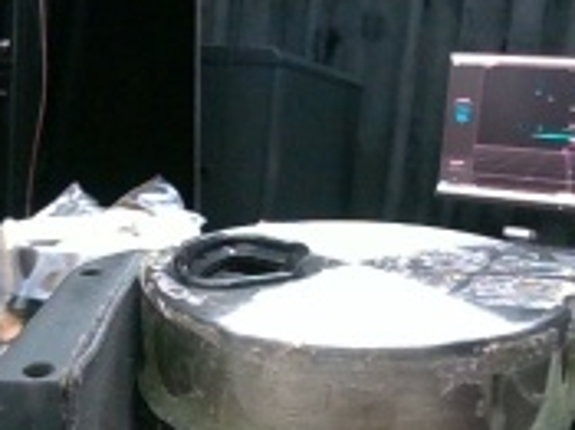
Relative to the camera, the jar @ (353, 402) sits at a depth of 67 mm.
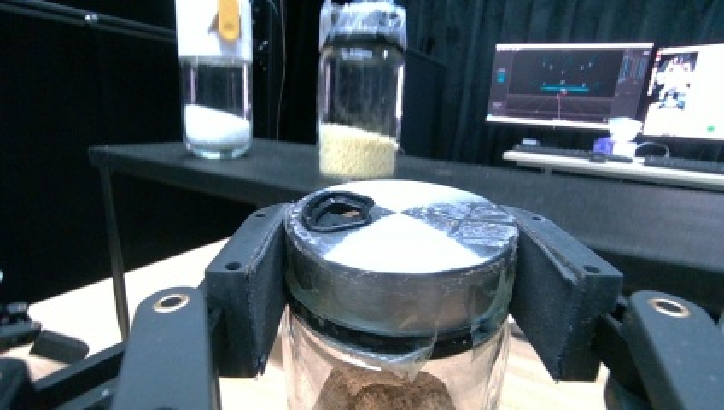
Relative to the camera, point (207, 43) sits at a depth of 290 mm.
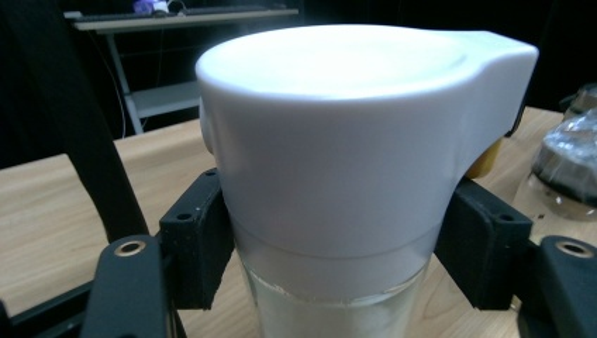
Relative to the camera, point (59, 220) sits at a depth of 290 mm.
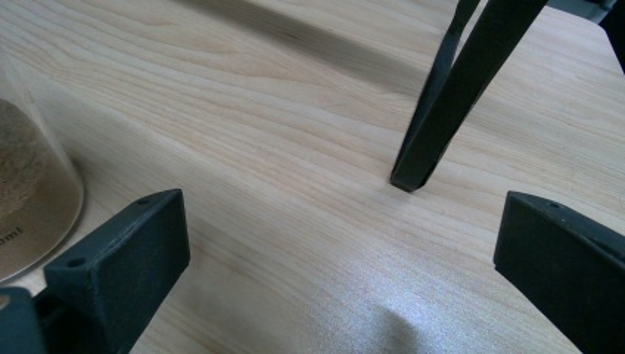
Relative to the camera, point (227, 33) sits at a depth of 216 mm.
